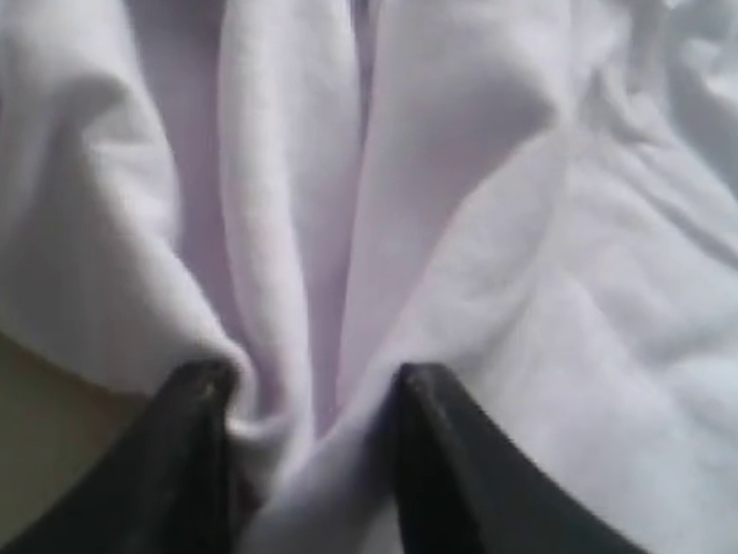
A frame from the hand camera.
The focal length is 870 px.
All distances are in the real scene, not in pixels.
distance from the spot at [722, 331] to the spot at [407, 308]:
4 in.
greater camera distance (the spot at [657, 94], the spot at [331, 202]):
The spot at [657, 94].
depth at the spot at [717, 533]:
7 in.
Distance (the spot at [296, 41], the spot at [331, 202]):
1 in.
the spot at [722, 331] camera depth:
8 in.
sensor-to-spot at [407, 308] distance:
5 in.
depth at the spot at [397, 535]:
5 in.
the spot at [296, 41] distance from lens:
6 in.
